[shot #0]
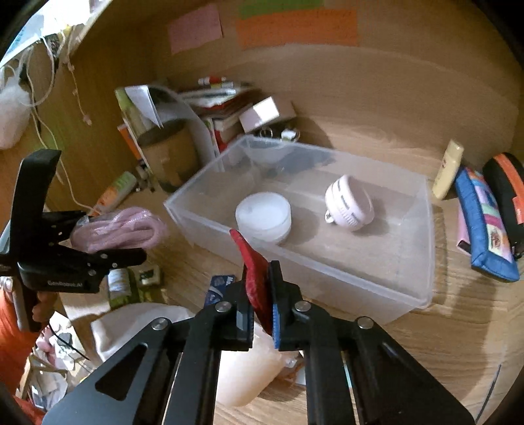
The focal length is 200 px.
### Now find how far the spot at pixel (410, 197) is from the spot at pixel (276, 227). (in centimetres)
17.3 centimeters

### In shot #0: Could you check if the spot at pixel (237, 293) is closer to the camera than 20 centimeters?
Yes

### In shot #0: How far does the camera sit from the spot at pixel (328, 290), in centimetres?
15.0 centimeters

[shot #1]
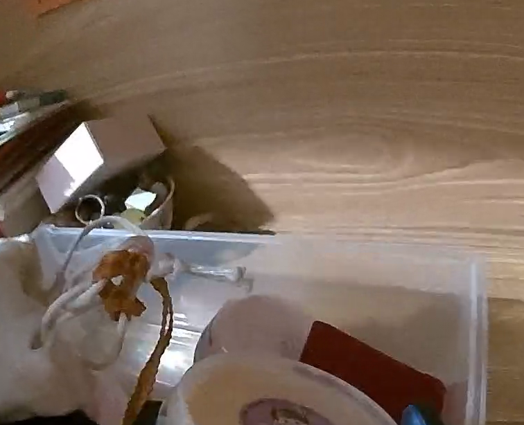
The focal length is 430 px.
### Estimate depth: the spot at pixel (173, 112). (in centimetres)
31.1 centimeters

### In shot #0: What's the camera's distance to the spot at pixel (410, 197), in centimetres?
19.9 centimeters

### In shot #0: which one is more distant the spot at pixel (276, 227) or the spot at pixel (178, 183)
The spot at pixel (178, 183)

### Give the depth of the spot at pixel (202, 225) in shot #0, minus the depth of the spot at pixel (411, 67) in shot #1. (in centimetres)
-6.2 centimeters

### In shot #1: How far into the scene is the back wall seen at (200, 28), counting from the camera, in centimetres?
27.1 centimeters

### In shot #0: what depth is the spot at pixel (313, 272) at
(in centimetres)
13.5 centimeters

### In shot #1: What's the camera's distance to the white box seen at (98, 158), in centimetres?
26.0 centimeters

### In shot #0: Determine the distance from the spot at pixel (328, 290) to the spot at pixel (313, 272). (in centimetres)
3.0 centimeters

